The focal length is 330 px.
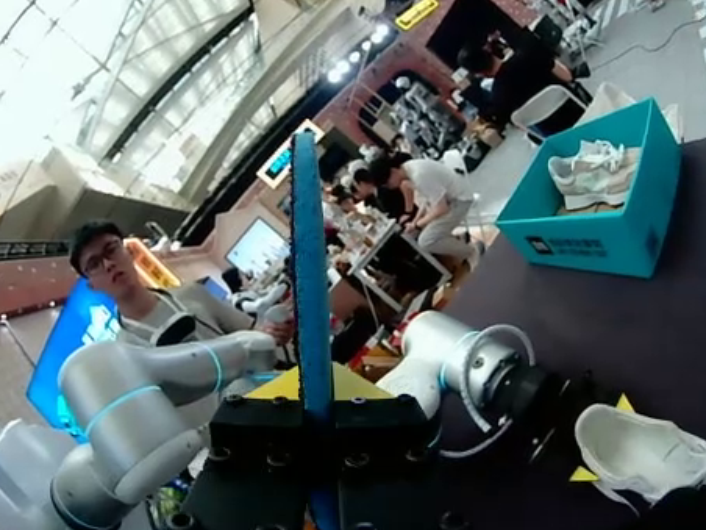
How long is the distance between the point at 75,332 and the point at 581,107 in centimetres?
281.1

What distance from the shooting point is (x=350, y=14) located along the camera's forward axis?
18.103 feet

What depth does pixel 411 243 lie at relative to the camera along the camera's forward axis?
2.598m

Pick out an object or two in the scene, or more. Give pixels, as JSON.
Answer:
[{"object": "shoe", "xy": [650, 451]}, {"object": "insole", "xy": [310, 236]}]

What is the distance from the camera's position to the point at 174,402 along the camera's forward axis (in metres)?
0.400

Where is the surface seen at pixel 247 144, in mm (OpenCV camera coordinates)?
(-2533, -2918, 7313)

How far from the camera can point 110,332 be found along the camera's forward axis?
3.484ft

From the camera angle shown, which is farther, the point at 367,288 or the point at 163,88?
the point at 163,88

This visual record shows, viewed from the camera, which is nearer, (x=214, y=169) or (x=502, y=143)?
(x=502, y=143)

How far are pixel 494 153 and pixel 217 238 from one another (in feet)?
20.415

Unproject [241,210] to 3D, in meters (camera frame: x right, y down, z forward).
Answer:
(-2.636, -1.286, 7.396)

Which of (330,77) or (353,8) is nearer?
(353,8)

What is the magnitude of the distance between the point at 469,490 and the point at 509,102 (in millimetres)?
1929

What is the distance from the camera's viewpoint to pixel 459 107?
16.438 feet

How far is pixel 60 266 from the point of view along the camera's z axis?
8.927 ft

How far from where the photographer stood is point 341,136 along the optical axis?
7.150 m

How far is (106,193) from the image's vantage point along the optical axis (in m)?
4.397

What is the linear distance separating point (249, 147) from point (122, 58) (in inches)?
149.00
